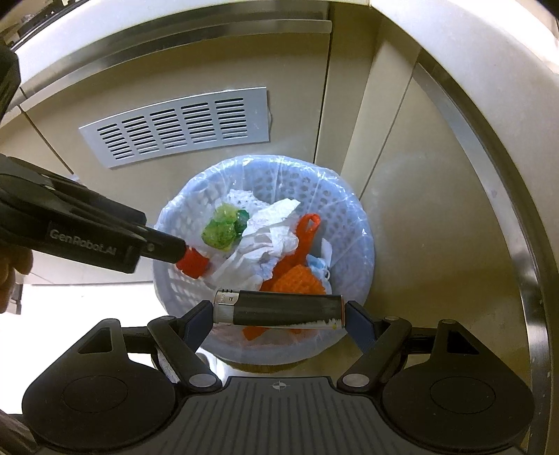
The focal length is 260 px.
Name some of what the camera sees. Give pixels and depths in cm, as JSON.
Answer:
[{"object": "silver collar", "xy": [223, 313], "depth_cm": 14.0}]

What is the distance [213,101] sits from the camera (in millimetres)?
240

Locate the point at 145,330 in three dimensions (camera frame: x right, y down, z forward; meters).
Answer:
(-0.048, 0.032, 0.084)

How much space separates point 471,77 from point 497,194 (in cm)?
5.6

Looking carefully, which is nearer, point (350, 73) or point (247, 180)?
point (350, 73)

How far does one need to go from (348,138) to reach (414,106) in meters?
0.156

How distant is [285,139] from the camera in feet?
0.991

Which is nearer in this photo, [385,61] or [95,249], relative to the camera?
[95,249]

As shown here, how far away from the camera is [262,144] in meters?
0.307

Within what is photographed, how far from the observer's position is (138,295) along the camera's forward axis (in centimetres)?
76.4

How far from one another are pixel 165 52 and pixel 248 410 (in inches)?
10.31

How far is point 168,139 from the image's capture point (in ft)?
0.915

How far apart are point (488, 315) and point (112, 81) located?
0.353 meters

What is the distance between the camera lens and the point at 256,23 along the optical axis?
0.534 ft

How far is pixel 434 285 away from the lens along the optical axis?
0.526 feet

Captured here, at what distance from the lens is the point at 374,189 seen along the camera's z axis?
0.261 meters

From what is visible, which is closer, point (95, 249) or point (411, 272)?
point (95, 249)

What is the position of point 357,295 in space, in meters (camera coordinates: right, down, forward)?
(0.082, 0.055, 0.255)
